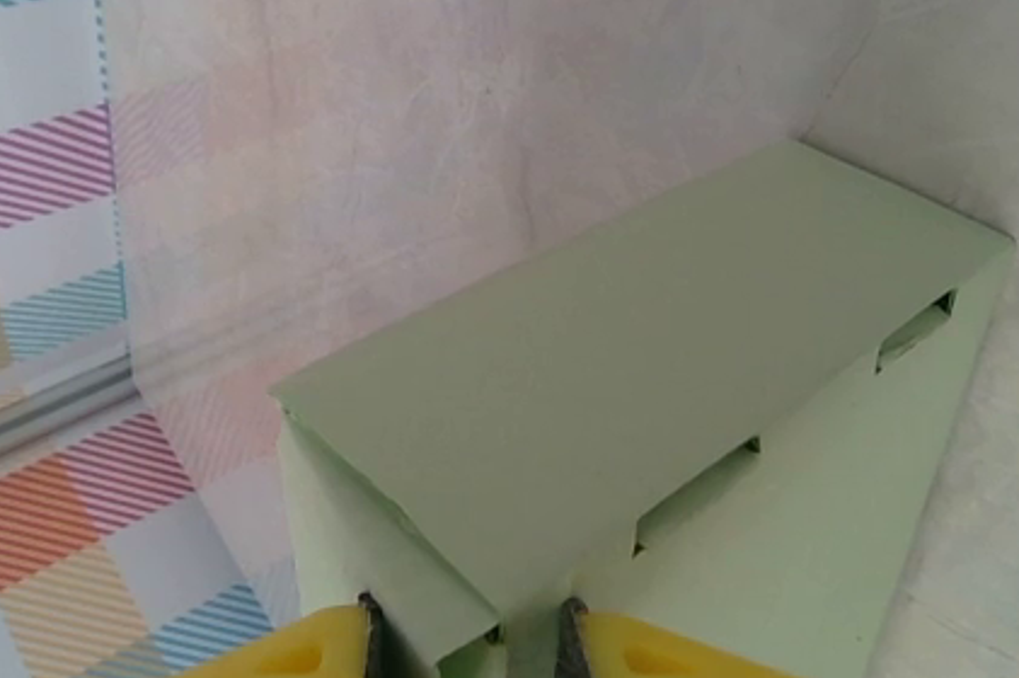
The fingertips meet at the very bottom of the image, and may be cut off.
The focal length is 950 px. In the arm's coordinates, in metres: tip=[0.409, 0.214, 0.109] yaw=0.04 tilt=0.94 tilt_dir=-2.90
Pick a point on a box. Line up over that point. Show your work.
Box: at (645, 371)
Spot straight below the gripper: (672, 528)
Gap right in the picture: about -0.012 m
Gap up in the picture: about 0.011 m
Picture right, in the arm's axes = (cos(yaw), sin(yaw)) = (cos(0.04), sin(0.04)) = (0.999, 0.040)
Picture up, in the arm's axes = (-sin(yaw), cos(yaw)) = (-0.040, 0.999)
Move = gap right * picture right + gap up * picture up = -0.012 * (0.999, 0.040) + 0.011 * (-0.040, 0.999) = (-0.012, 0.011) m
Goal = tip + move = (0.409, 0.214) + (-0.012, 0.011) = (0.397, 0.225) m
Distance to move = sqrt((-0.012)^2 + 0.011^2) = 0.016 m
Already lined up (within 0.02 m)? 0.016 < 0.02, so yes
